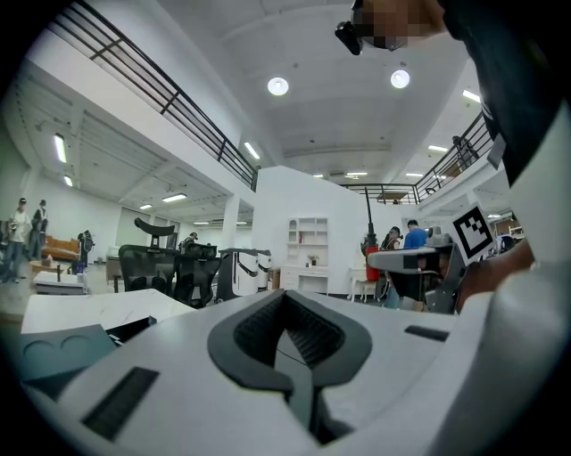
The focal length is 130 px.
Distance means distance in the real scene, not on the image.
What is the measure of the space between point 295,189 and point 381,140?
5.03 m

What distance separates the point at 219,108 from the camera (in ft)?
8.55

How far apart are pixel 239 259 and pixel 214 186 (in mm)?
1763

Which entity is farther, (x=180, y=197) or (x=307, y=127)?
(x=307, y=127)

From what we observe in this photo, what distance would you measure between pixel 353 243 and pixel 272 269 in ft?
6.51

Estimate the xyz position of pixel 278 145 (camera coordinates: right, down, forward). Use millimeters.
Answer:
(-215, -3840, 5832)

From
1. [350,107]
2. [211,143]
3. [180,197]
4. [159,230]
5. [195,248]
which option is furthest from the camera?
[350,107]

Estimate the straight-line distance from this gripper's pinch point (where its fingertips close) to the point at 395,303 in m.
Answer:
2.91

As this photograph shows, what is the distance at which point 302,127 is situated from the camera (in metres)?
4.83

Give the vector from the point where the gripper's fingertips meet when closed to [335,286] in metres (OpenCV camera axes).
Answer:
(1.170, 1.320, 2.712)

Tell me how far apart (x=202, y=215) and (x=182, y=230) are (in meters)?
1.58

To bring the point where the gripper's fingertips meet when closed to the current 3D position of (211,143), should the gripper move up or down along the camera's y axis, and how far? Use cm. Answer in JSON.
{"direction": "up", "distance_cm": 191.7}

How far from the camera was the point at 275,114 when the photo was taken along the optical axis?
4.28 m

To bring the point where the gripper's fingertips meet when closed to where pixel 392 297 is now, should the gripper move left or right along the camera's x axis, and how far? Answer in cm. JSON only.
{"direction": "right", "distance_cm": 192.7}

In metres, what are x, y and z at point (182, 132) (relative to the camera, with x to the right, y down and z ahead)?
(-1.654, -1.551, 1.634)

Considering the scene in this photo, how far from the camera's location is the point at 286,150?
246.60 inches

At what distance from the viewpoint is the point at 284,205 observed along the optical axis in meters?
3.67

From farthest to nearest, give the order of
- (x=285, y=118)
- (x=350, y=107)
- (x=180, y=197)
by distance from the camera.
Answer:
(x=285, y=118)
(x=350, y=107)
(x=180, y=197)

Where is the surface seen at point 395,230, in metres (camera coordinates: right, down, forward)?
(2.203, 0.075, 2.203)

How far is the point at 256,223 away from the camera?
3861 mm

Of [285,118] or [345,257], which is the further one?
[285,118]

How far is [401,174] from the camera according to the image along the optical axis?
521.0 centimetres

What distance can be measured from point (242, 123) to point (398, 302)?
19.801ft

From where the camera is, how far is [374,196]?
4947 mm

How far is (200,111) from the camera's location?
77.59 inches

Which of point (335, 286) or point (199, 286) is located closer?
point (199, 286)

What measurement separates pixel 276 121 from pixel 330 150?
2.91 meters
